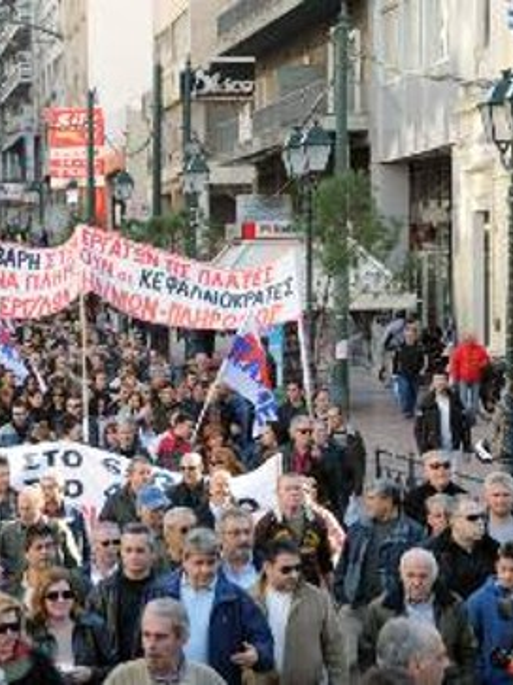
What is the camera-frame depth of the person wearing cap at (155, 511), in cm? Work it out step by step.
Opposite edges: (155, 484), (155, 538)
True size across the view ≈ 32.4 cm
Size in the image = 538 − 484 = 54 px
Focal length ≈ 2080 px
Distance = focal length × true size ÷ size in the image = 2080 × 32.4 ÷ 54 = 1248.0 cm
